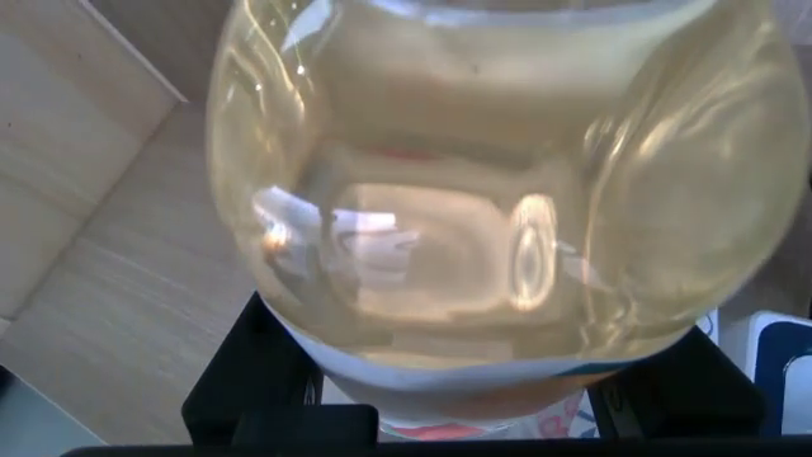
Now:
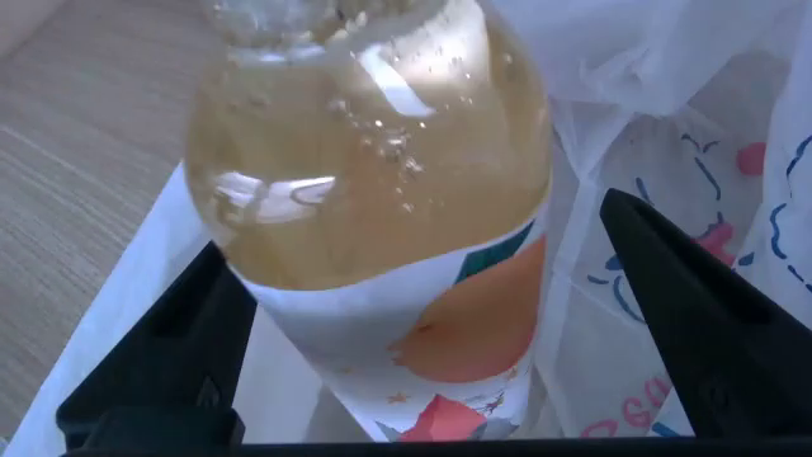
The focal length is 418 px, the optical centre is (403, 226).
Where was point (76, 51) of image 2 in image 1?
[157, 193]
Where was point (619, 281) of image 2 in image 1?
hidden
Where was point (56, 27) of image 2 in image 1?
[139, 175]
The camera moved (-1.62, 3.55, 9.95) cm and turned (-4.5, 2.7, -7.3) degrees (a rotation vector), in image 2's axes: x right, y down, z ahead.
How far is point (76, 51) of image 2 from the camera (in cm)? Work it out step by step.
Same point in image 1: (157, 193)
Lens distortion: small
Without the rotation = (157, 193) rotated by (4.5, -2.7, 7.3) degrees = (135, 125)
Shift in y = 125 - 51 = 74 px
Pixels from centre = 125 - 226 = -101 px
Depth = (focal length * move down - pixels from centre * move ahead) / shift = (418 * 3.55 - (-101) * 9.95) / 74 = (1483.9 - (-1004.95)) / 74 = 2488.85 / 74 = 33.6 cm
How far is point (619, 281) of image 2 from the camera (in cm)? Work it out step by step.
Same point in image 1: hidden, so can't triangulate
Depth by eye ≈ 18.3 cm
